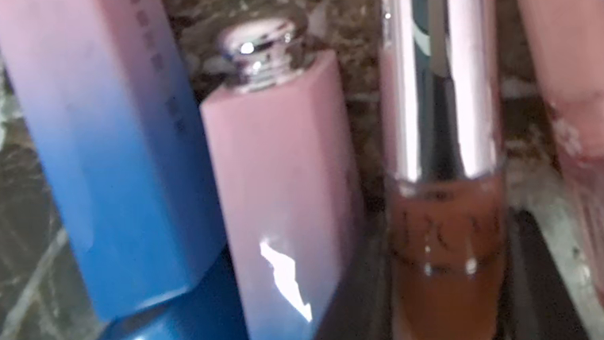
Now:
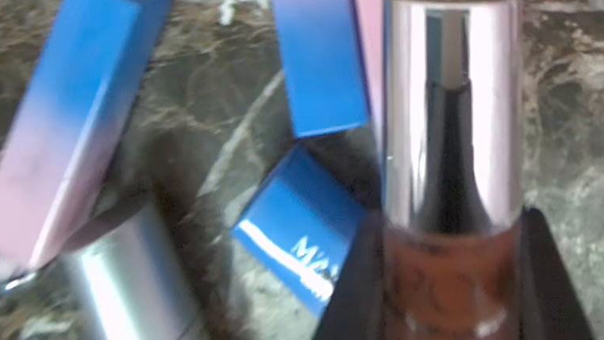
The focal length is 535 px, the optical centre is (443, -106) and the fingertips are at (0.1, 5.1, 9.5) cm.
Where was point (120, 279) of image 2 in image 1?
out of view
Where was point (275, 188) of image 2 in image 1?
out of view
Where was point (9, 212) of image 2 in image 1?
out of view
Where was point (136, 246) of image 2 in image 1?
out of view
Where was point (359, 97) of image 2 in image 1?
[176, 256]
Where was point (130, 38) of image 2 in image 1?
out of view
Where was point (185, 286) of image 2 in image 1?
out of view
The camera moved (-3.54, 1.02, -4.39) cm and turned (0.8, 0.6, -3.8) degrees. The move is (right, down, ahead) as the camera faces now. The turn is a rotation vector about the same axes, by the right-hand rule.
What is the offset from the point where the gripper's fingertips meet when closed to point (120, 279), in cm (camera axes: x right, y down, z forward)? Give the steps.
Same point in image 1: out of view, so can't triangulate
Estimated depth ≈ 13.6 cm
Right of the camera ≈ -8.3 cm
Down from the camera ≈ 9.1 cm
Offset = (right, down, depth) − fingertips = (-8.3, 9.1, 13.6) − (0.1, 5.1, 9.5) = (-8.4, 4.0, 4.1) cm
Between the fingers? no
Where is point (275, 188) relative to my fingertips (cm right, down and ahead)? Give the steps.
Same point in image 1: out of view, so can't triangulate
Estimated depth ≈ 13.6 cm
Right of the camera ≈ -4.3 cm
Down from the camera ≈ 7.0 cm
Offset = (right, down, depth) − fingertips = (-4.3, 7.0, 13.6) − (0.1, 5.1, 9.5) = (-4.4, 1.9, 4.1) cm
Between the fingers? no
